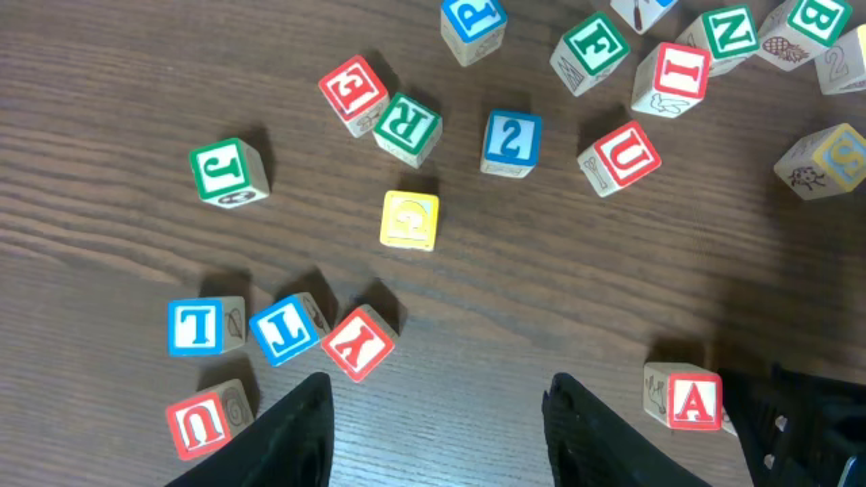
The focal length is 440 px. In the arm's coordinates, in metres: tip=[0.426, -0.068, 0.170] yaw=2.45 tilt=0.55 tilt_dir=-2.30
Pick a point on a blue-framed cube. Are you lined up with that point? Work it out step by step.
Blue-framed cube: at (290, 326)
Where the gripper would land: (427, 325)
Error right in the picture ≈ -0.075 m
Error up in the picture ≈ 0.001 m
Picture right, in the arm's axes = (cos(yaw), sin(yaw)) = (cos(2.45), sin(2.45)) = (-0.770, 0.638)
Picture up, in the arm's axes = (-sin(yaw), cos(yaw)) = (-0.638, -0.770)
Move = error right × picture right + error up × picture up = -0.075 × (-0.770, 0.638) + 0.001 × (-0.638, -0.770) = (0.057, -0.049) m
Goal = tip + move = (0.426, -0.068) + (0.057, -0.049) = (0.483, -0.117) m
Length of the move = √(0.057² + (-0.049)²) = 0.075 m
Lined up (within 0.02 m)? 0.075 ≥ 0.02, so no
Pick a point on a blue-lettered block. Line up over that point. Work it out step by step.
Blue-lettered block: at (512, 140)
Where the gripper would land: (427, 325)
Error right in the picture ≈ 0.047 m
Error up in the picture ≈ 0.106 m
Picture right, in the arm's axes = (cos(yaw), sin(yaw)) = (cos(2.45), sin(2.45)) = (-0.770, 0.638)
Picture up, in the arm's axes = (-sin(yaw), cos(yaw)) = (-0.638, -0.770)
Move = error right × picture right + error up × picture up = 0.047 × (-0.770, 0.638) + 0.106 × (-0.638, -0.770) = (-0.104, -0.052) m
Goal = tip + move = (0.426, -0.068) + (-0.104, -0.052) = (0.322, -0.120) m
Length of the move = √((-0.104)² + (-0.052)²) = 0.116 m
Already lined up (within 0.02 m)? 0.116 ≥ 0.02, so no
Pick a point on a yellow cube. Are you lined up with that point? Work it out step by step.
Yellow cube: at (410, 211)
Where the gripper would land: (427, 325)
Error right in the picture ≈ -0.010 m
Error up in the picture ≈ 0.065 m
Picture right, in the arm's axes = (cos(yaw), sin(yaw)) = (cos(2.45), sin(2.45)) = (-0.770, 0.638)
Picture up, in the arm's axes = (-sin(yaw), cos(yaw)) = (-0.638, -0.770)
Move = error right × picture right + error up × picture up = -0.010 × (-0.770, 0.638) + 0.065 × (-0.638, -0.770) = (-0.034, -0.056) m
Goal = tip + move = (0.426, -0.068) + (-0.034, -0.056) = (0.392, -0.124) m
Length of the move = √((-0.034)² + (-0.056)²) = 0.066 m
Lined up (within 0.02 m)? 0.066 ≥ 0.02, so no
